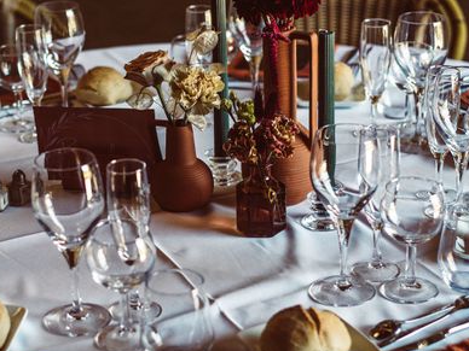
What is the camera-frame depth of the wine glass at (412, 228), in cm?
135.0
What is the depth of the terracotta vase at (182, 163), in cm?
164.6
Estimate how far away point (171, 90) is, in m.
1.586
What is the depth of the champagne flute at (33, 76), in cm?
203.5
